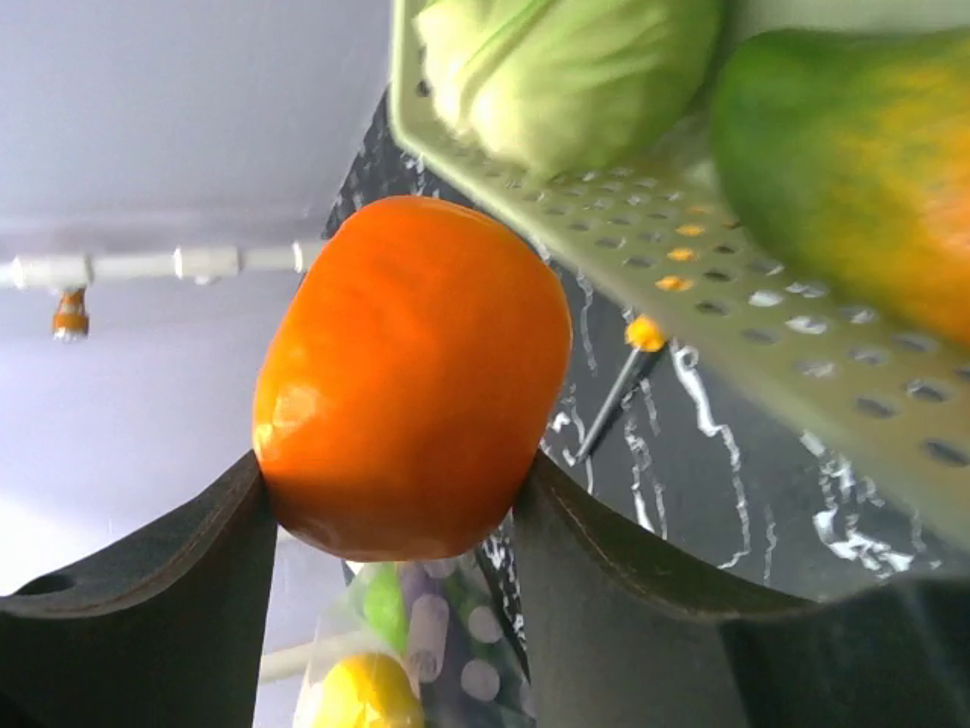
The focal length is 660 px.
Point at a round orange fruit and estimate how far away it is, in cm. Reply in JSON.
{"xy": [416, 378], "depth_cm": 10.9}
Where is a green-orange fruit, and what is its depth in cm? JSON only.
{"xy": [902, 166], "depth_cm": 12.9}
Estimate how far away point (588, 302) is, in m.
0.330
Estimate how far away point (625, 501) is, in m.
0.326
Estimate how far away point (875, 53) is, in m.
0.138
